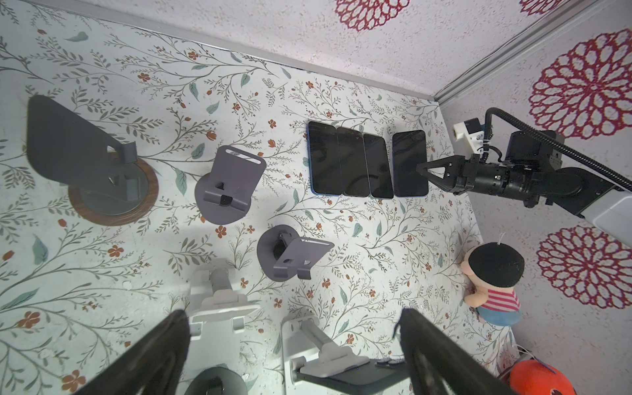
### Sideways, where's the blue-edged phone at column 326, row 176 compared to the fingertips?
a. 6 cm to the left
b. 6 cm to the right
b. 6 cm to the right

### If we only count the gripper's forward direction, how far is the blue-edged phone at column 326, row 176 from the fingertips?
a. 20 cm
b. 35 cm
c. 61 cm
b. 35 cm

